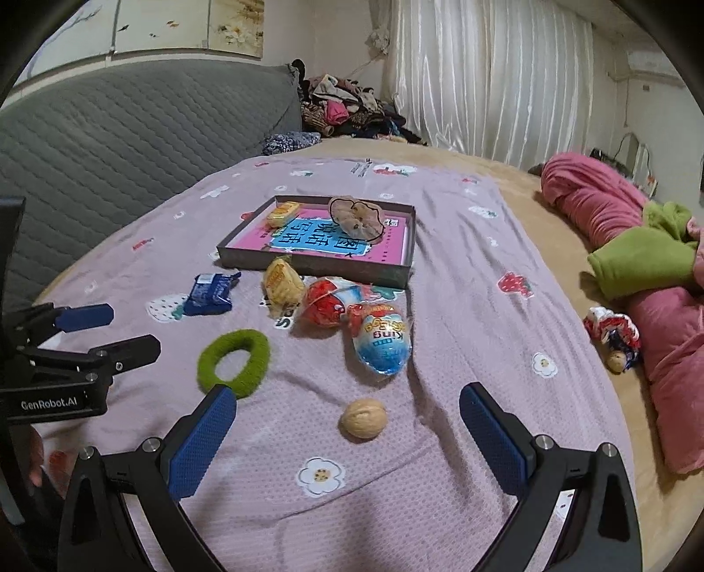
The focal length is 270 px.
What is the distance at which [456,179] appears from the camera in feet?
2.536

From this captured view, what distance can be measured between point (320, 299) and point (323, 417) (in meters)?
0.111

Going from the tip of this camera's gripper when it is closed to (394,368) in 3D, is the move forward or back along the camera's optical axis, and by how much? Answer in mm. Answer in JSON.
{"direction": "forward", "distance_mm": 101}

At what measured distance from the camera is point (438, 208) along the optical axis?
55.4 cm

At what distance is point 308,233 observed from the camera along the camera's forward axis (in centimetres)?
47.1

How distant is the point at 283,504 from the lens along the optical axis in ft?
0.509

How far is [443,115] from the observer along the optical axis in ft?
6.224

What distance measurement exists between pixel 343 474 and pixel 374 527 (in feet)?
0.161

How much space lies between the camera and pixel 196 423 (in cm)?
7.7

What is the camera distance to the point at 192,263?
40.3 cm

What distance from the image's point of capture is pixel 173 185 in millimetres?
729

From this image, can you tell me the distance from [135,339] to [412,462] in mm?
218

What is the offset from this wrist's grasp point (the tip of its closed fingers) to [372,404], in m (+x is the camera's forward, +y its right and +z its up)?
(0.070, 0.016, -0.038)

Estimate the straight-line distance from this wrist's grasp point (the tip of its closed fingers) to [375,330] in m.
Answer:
0.105

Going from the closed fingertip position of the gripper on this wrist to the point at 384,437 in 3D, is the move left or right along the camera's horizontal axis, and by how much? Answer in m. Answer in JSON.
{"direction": "right", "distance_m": 0.027}

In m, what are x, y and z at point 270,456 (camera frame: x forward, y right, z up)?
(0.183, -0.062, -0.116)

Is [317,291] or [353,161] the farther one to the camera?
[353,161]

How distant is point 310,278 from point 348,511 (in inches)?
11.71

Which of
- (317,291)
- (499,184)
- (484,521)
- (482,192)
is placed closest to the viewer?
(484,521)

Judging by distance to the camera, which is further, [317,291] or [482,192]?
[482,192]

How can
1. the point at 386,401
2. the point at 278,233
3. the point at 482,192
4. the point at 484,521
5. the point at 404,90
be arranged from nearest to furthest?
the point at 484,521 → the point at 386,401 → the point at 278,233 → the point at 482,192 → the point at 404,90

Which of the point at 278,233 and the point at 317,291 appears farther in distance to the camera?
the point at 278,233

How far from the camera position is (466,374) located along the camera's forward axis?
9.46 inches

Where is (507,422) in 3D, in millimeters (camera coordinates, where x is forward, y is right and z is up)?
(76, 55, -40)

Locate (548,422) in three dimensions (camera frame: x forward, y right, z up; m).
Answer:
(0.190, 0.190, -0.110)

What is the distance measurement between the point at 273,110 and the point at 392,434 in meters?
1.656

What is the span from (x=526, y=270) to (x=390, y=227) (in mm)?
263
